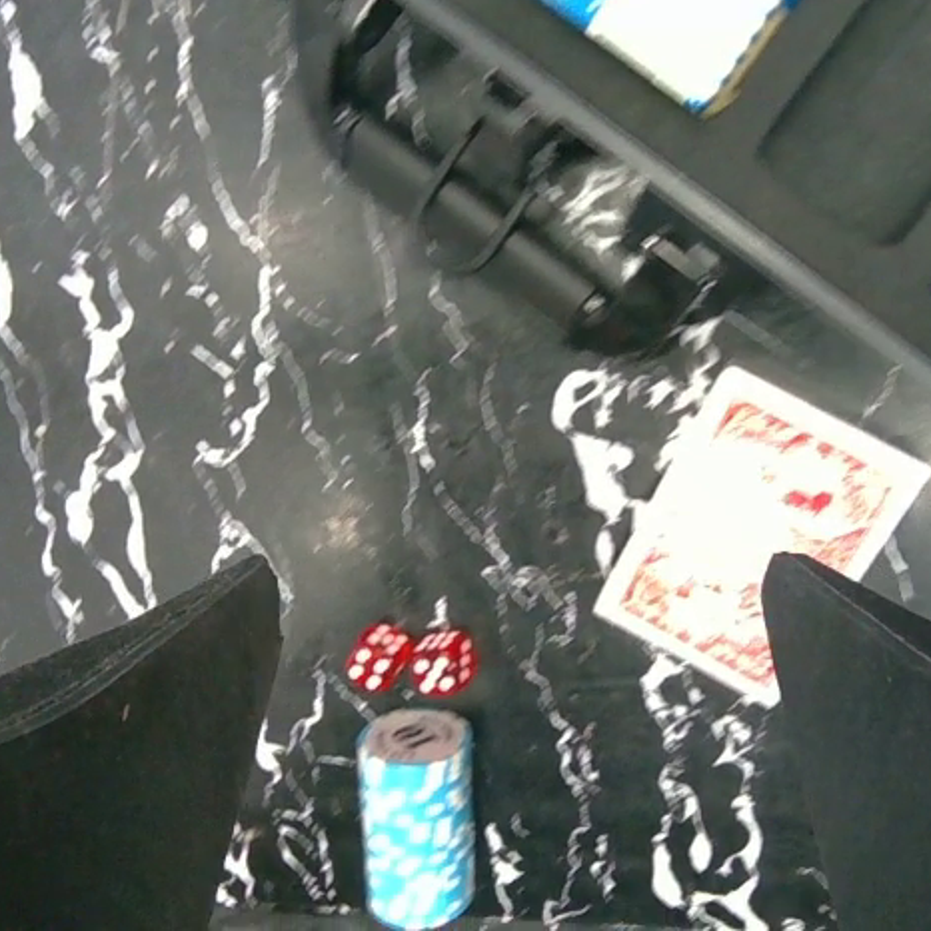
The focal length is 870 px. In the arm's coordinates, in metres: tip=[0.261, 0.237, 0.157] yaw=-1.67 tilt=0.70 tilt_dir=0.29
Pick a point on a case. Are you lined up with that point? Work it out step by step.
Case: pixel (924, 72)
Going straight down, the gripper lands at: (657, 423)
Error right in the picture ≈ 0.068 m
Error up in the picture ≈ 0.096 m
Picture right, in the arm's axes = (cos(yaw), sin(yaw)) = (cos(-1.67), sin(-1.67)) = (-0.099, -0.995)
Picture up, in the arm's axes = (-sin(yaw), cos(yaw)) = (0.995, -0.099)
Move = error right × picture right + error up × picture up = 0.068 × (-0.099, -0.995) + 0.096 × (0.995, -0.099) = (0.089, -0.077) m
Goal = tip + move = (0.261, 0.237) + (0.089, -0.077) = (0.350, 0.160) m
Length of the move = √(0.089² + (-0.077)²) = 0.118 m
Lined up (within 0.02 m)? 0.118 ≥ 0.02, so no
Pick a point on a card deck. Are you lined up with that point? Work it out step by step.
Card deck: pixel (784, 482)
Going straight down, the gripper lands at: (657, 423)
Error right in the picture ≈ 0.041 m
Error up in the picture ≈ -0.013 m
Picture right, in the arm's axes = (cos(yaw), sin(yaw)) = (cos(-1.67), sin(-1.67)) = (-0.099, -0.995)
Picture up, in the arm's axes = (-sin(yaw), cos(yaw)) = (0.995, -0.099)
Move = error right × picture right + error up × picture up = 0.041 × (-0.099, -0.995) + (-0.013) × (0.995, -0.099) = (-0.017, -0.040) m
Goal = tip + move = (0.261, 0.237) + (-0.017, -0.040) = (0.244, 0.197) m
Length of the move = √((-0.017)² + (-0.040)²) = 0.043 m
Lined up (within 0.02 m)? 0.043 ≥ 0.02, so no
